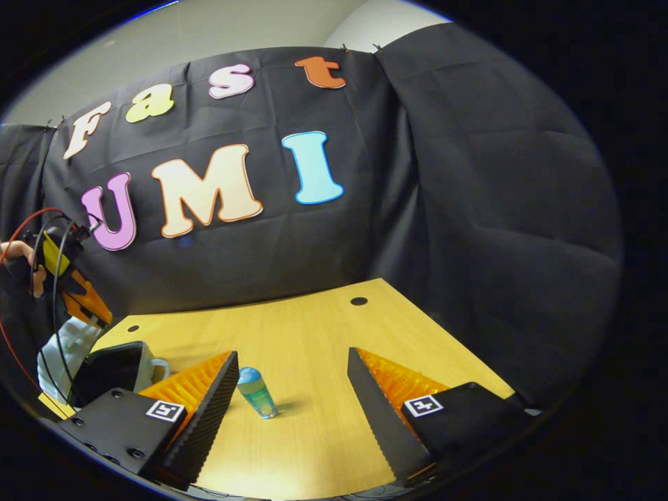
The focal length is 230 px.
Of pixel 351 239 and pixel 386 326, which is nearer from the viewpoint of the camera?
pixel 386 326

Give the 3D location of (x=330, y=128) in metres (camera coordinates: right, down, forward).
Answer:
(0.012, -0.546, 0.764)

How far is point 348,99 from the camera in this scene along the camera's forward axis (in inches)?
29.99

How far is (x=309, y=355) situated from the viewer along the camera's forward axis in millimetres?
465

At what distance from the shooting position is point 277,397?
0.33m

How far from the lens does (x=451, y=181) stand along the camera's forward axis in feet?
2.41

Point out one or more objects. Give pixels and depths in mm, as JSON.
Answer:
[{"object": "teal bottle", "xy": [257, 394], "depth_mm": 238}]

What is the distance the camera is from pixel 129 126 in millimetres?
482

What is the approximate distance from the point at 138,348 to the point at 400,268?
3.197ft

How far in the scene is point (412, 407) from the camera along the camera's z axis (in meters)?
0.07

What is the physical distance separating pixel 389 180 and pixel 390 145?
0.18m

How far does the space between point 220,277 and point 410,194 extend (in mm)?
848

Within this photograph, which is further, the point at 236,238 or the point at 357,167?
the point at 357,167

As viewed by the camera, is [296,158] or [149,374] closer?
[149,374]

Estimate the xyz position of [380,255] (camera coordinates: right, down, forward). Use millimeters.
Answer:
(189, 23, 892)

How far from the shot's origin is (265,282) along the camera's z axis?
2.496 ft

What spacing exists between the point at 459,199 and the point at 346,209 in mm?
440

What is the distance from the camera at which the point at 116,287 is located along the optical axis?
0.57 meters
